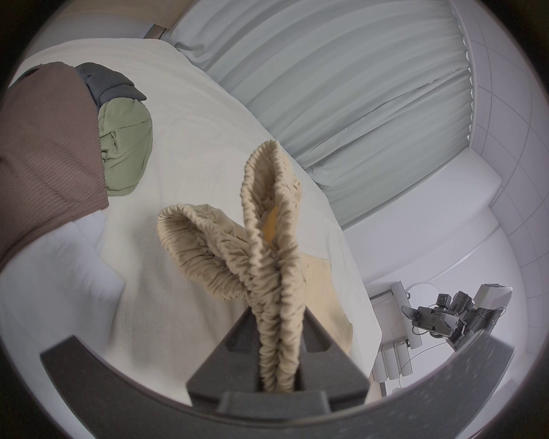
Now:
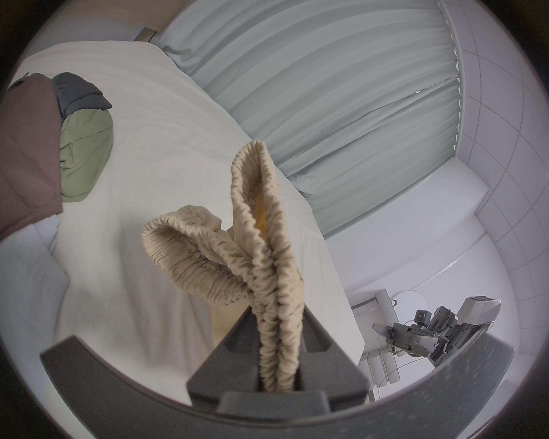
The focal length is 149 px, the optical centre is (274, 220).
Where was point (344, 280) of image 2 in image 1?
[361, 271]
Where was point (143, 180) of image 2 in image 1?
[189, 173]
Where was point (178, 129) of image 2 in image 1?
[209, 124]
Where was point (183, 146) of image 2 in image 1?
[217, 141]
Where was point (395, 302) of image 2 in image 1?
[408, 295]
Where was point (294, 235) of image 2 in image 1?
[317, 226]
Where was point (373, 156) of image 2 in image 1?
[389, 147]
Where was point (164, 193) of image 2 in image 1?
[211, 186]
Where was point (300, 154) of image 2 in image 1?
[317, 146]
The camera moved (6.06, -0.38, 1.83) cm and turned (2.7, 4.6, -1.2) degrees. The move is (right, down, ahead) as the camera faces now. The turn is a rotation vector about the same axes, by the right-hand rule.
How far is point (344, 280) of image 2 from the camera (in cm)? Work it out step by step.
In image 1: (361, 271)
Lens distortion: too large to triangulate
Estimated depth ≈ 179.3 cm
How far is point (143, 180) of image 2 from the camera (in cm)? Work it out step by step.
In image 1: (189, 173)
Lens distortion: too large to triangulate
Estimated depth ≈ 18.6 cm
